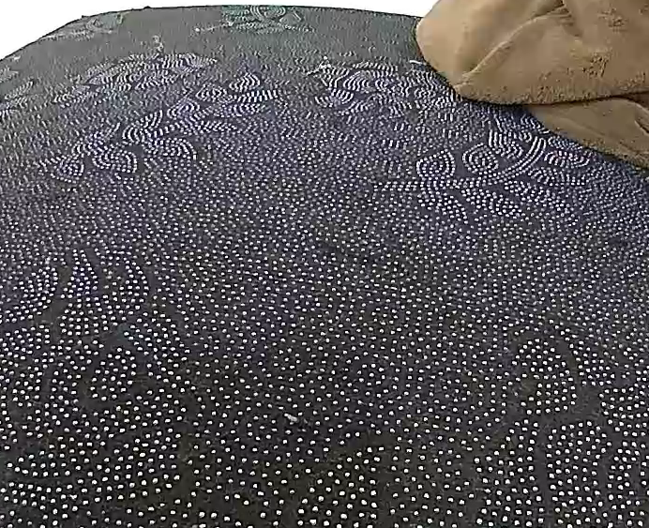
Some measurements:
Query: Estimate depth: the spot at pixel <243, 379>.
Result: ~15.2 cm.
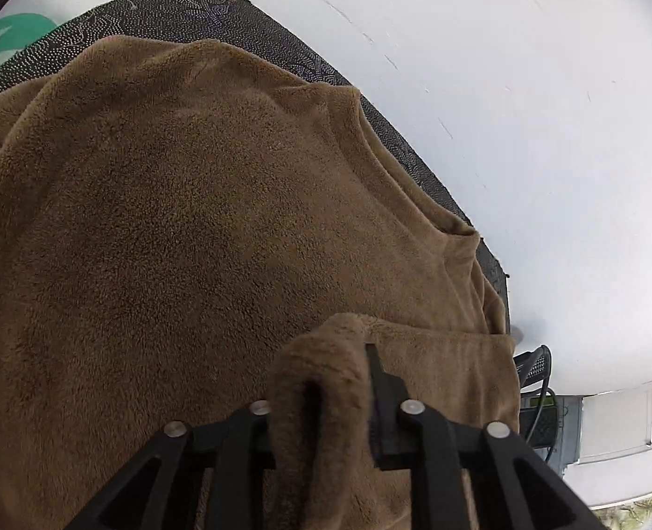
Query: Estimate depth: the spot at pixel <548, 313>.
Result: ~68.6 cm.
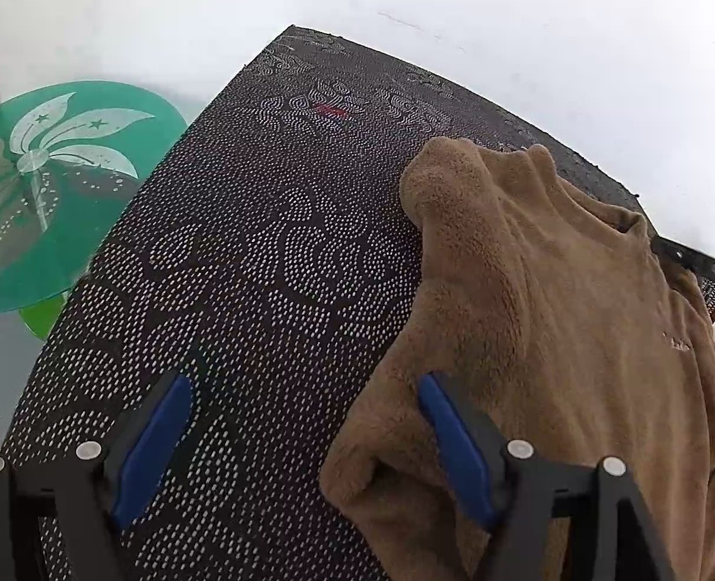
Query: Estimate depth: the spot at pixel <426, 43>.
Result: ~46.4 cm.
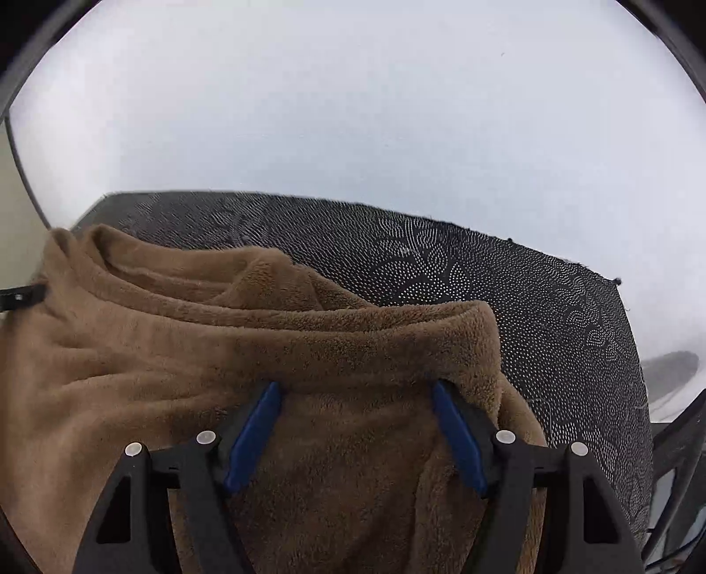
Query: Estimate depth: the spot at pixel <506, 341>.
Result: ~18.3 cm.
